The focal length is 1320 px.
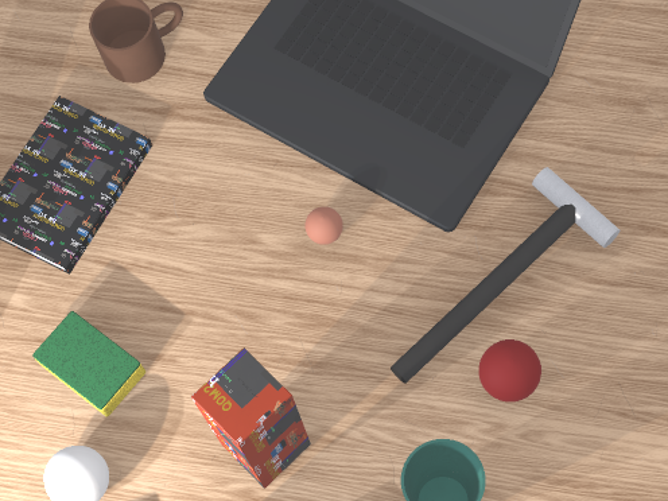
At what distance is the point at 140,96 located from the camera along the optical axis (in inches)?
62.67

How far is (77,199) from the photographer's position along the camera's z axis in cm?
152.4

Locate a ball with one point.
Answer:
(76, 477)

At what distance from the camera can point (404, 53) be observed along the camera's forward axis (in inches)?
61.91

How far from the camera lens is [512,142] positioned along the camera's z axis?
153.2 cm

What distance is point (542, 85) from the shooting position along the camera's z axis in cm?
154.3

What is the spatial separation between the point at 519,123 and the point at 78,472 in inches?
24.77

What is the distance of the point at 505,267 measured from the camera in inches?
56.94

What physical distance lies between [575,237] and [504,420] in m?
0.23

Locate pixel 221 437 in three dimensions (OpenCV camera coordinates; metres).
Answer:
(-0.113, 0.187, 1.324)

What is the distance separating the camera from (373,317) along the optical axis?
4.800 ft

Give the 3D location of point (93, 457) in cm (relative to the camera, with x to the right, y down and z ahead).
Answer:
(-24.9, 21.4, 137.3)

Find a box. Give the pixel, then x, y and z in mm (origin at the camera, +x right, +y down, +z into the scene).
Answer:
[253, 416], at (-75, 155, 1232)

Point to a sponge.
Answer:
(89,362)

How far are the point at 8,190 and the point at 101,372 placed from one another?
26.0 centimetres

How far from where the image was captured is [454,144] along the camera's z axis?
1.52 metres
